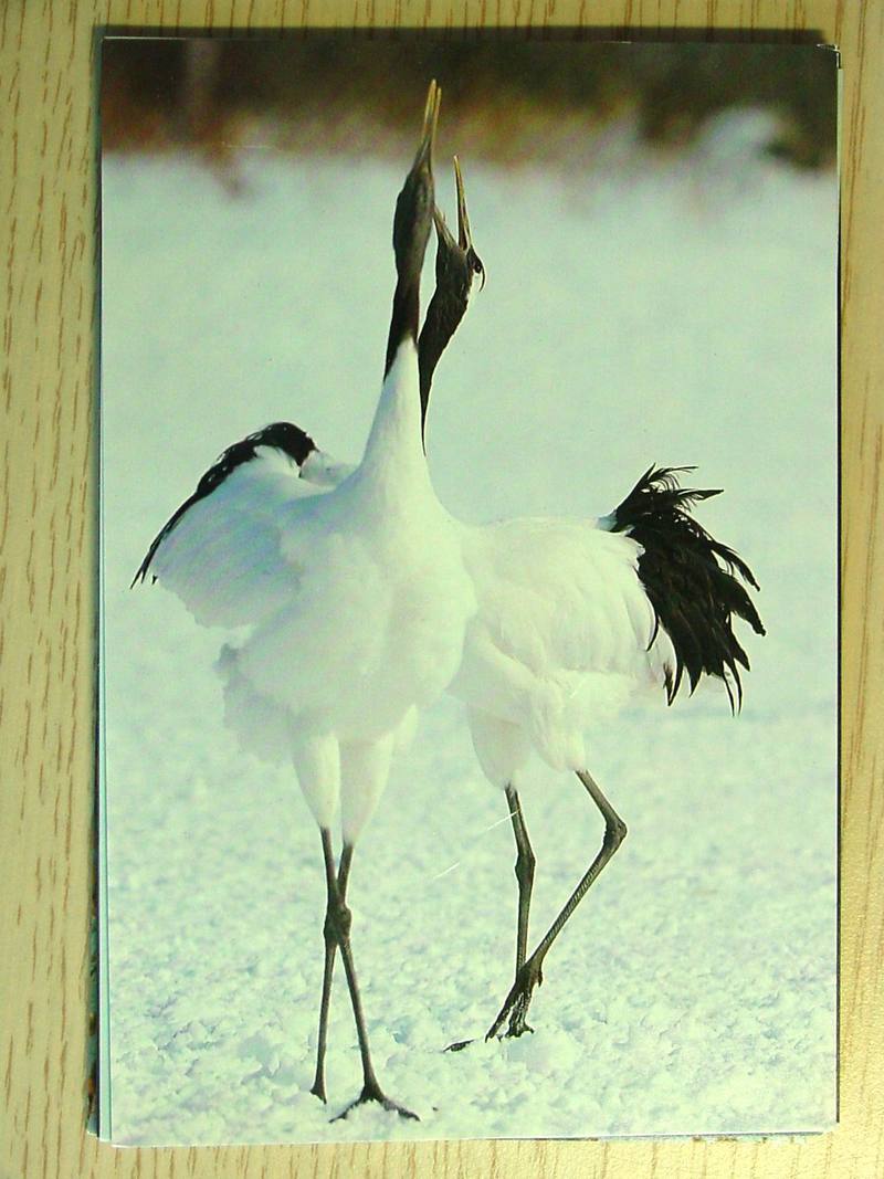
Could you estimate how far the postcard near x=470, y=585 is from the camera?
A: 0.127 m
B: 0.039 m
C: 0.070 m
D: 0.230 m
D: 0.230 m

Could you estimate how far pixel x=265, y=707 is from the camera?
A: 0.127 m
B: 0.780 m
C: 0.232 m
D: 0.426 m
C: 0.232 m

Could you estimate how far pixel x=390, y=687 is from the camera?
A: 0.230 m
B: 0.446 m
A: 0.230 m

Could you estimate how far pixel x=842, y=433 is from the camera?
A: 0.239 m
B: 0.470 m
A: 0.239 m

Could you estimate how far pixel x=53, y=653 is from the camera?
A: 0.671 m
B: 0.398 m
C: 0.236 m
D: 0.140 m
C: 0.236 m

Using depth, how far is pixel x=390, y=687 from the postcard near x=470, y=585?
0.017 m

